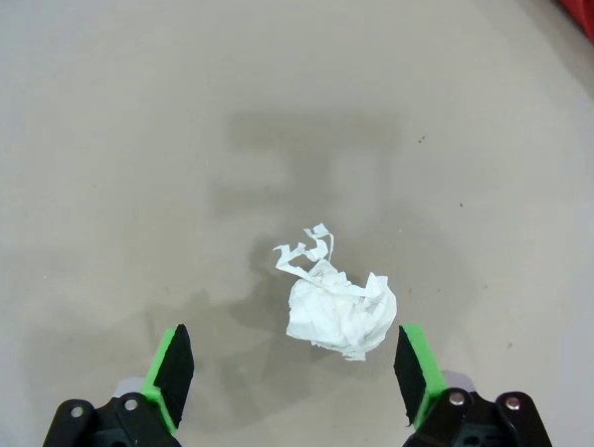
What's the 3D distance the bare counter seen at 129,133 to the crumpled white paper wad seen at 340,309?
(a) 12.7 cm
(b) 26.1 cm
a
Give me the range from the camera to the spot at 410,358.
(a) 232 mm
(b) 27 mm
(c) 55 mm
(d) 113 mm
d
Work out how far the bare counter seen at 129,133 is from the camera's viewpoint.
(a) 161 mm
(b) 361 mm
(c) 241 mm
a
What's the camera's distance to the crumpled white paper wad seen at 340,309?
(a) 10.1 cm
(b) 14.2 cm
b
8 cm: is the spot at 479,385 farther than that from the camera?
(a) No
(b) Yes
b
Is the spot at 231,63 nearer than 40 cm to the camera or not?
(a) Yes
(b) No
a
